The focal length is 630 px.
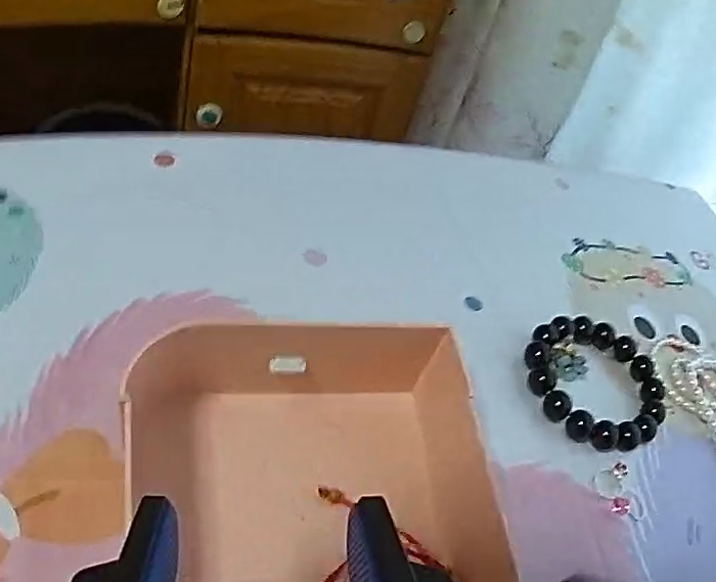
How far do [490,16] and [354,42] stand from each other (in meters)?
0.190

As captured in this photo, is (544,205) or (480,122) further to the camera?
(480,122)

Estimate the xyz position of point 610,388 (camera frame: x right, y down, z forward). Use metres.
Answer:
(0.145, 0.051, 0.337)

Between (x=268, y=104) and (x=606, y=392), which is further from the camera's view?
(x=268, y=104)

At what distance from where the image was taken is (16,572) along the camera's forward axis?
18.8cm

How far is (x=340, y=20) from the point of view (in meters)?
0.789

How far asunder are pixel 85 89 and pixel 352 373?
35.71 inches

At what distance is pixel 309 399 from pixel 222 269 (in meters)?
0.088

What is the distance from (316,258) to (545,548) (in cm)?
18.9

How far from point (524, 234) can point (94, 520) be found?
0.316 metres

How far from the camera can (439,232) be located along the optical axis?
1.268ft

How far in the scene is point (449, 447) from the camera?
25.0 cm

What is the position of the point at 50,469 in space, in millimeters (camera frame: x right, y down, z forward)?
(-120, 70, 220)

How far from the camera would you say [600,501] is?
283mm

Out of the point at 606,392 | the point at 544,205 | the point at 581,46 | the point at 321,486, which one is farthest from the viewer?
the point at 581,46

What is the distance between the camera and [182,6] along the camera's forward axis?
71.6 cm

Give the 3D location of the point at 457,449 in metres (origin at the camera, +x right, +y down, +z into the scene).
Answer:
(0.041, 0.062, 0.244)

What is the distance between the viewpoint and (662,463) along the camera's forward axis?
12.22 inches

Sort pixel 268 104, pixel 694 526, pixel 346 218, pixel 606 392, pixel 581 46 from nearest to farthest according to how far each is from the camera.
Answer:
pixel 694 526, pixel 606 392, pixel 346 218, pixel 581 46, pixel 268 104

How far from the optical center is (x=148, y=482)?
0.692 feet

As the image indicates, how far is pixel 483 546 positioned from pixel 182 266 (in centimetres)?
19.7

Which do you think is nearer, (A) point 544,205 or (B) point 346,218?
(B) point 346,218

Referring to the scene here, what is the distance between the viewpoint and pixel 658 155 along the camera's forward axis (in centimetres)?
59.1
